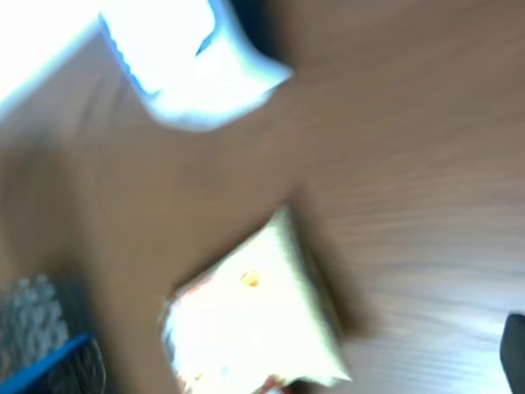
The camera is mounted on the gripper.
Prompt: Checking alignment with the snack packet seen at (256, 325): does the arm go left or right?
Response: Confirmed: left.

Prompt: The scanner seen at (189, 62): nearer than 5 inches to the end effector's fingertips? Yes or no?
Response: No.

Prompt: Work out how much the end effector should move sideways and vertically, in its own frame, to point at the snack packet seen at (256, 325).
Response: You'd move 1.0 inches to the left and 5.4 inches down.

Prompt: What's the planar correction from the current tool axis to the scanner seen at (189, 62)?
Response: To center the scanner seen at (189, 62) on the tool axis, the gripper moves 2.6 inches to the left and 2.1 inches up.

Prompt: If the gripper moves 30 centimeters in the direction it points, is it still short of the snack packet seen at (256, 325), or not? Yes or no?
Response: No.

